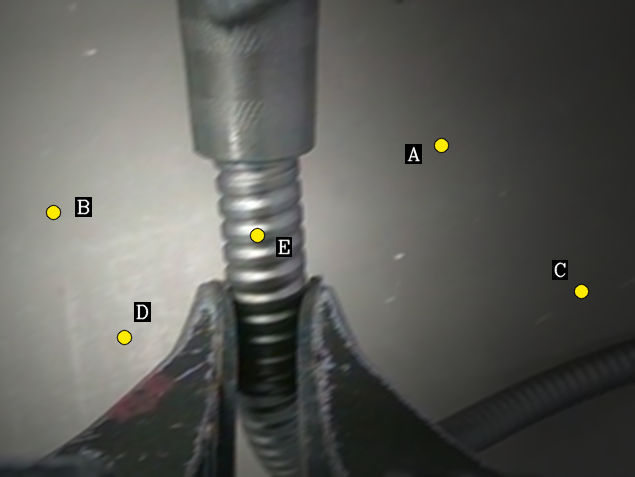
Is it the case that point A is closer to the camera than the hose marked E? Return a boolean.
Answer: false
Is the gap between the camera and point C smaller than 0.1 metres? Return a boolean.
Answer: false
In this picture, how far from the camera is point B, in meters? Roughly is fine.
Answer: around 0.30 metres
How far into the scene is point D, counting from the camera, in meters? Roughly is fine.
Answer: around 0.29 metres
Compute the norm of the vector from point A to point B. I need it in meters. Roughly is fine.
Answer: around 0.15 metres
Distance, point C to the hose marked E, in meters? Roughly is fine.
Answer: around 0.19 metres
